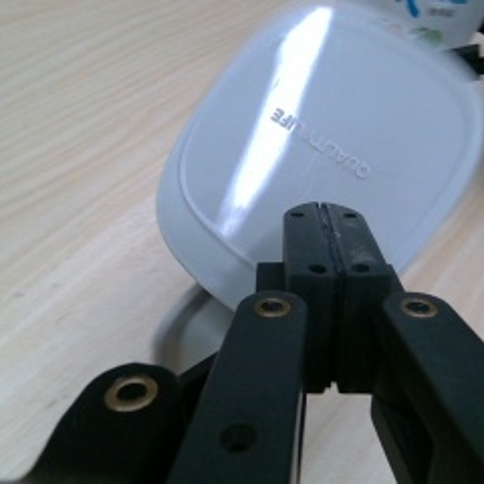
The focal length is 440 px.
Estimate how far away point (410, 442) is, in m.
0.071
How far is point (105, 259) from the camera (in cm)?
23.8
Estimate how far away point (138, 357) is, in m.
0.211
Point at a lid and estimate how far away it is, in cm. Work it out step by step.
Location: (341, 115)
Edge pixels: (212, 88), (424, 242)
Apparent size = √((424 − 212)² + (242 − 88)²) = 262 px
True size ≈ 8.9 cm
Depth = focal length × true size / apparent size = 440 × 8.9 / 262 = 14.9 cm
